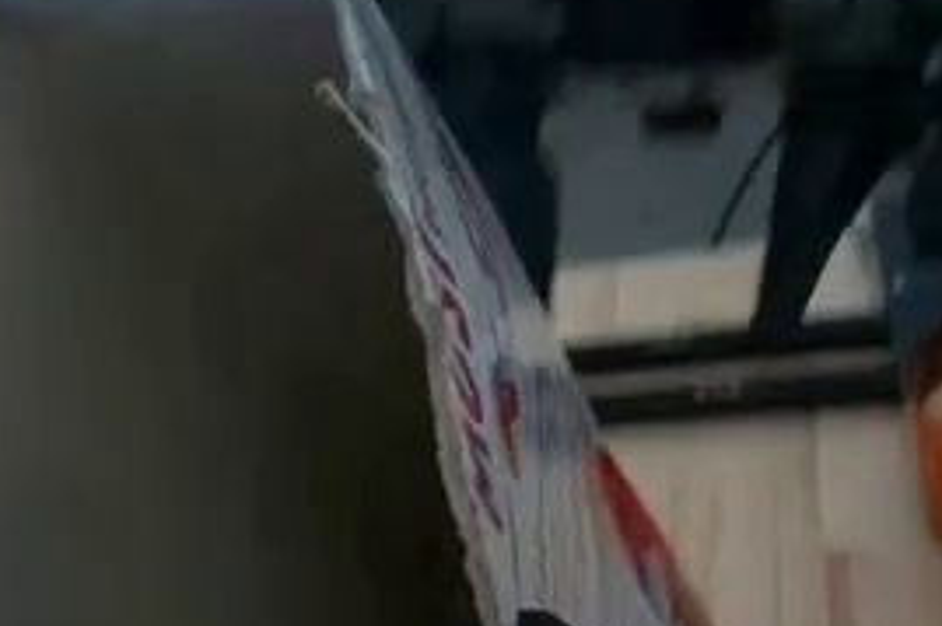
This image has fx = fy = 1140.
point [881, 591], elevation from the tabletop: 0 mm
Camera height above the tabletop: 548 mm
